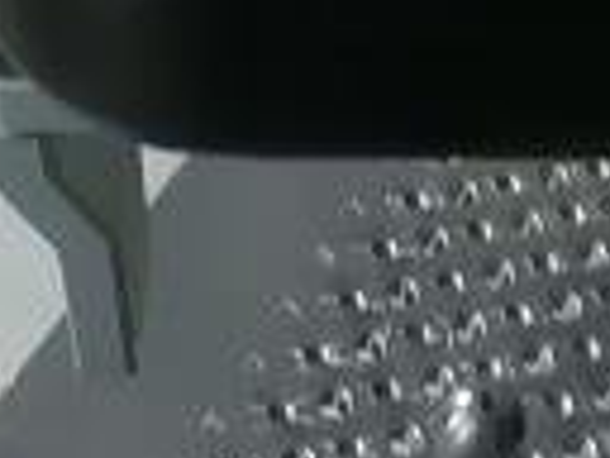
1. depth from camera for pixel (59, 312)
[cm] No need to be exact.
37 cm.
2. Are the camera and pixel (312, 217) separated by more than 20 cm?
Yes.
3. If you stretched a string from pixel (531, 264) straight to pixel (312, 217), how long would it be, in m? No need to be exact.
0.06 m.
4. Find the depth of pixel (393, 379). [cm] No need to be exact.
37 cm.
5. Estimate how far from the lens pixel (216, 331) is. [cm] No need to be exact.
37 cm.
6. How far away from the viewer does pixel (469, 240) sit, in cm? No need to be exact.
40 cm.
